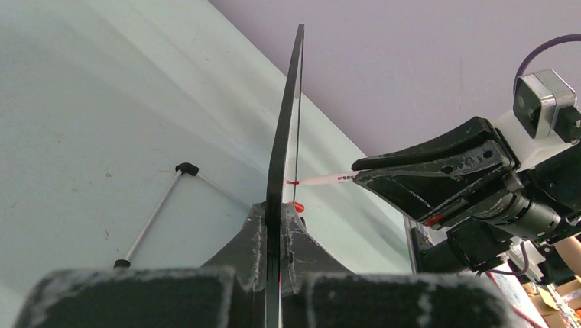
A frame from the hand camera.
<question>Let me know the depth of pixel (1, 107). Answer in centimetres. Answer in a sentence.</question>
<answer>In this image, the depth of pixel (1, 107) is roughly 25.3 cm.</answer>
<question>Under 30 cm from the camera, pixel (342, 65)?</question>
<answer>No.</answer>
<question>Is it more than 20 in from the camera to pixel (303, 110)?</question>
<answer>Yes.</answer>
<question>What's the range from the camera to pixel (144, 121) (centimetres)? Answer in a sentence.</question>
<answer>The distance from the camera to pixel (144, 121) is 35.8 cm.</answer>
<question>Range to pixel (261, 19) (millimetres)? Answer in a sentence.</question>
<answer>Pixel (261, 19) sits 794 mm from the camera.</answer>
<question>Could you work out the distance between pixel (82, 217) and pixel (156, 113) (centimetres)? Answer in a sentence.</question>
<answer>In the real scene, pixel (82, 217) and pixel (156, 113) are separated by 17.0 cm, point to point.</answer>
